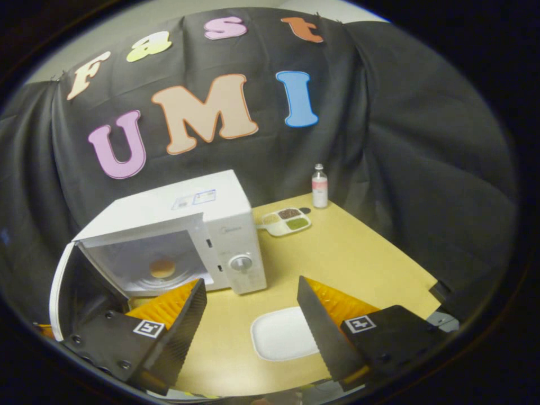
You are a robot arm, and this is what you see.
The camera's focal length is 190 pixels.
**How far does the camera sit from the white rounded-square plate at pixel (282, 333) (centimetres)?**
about 26.0 centimetres

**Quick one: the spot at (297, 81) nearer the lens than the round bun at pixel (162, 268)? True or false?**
false

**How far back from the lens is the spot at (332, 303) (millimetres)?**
about 93 millimetres

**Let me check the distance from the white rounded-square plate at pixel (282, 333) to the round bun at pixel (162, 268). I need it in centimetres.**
about 35.1 centimetres

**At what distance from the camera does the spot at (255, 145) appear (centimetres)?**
about 67.1 centimetres

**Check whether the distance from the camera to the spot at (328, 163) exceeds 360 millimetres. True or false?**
true

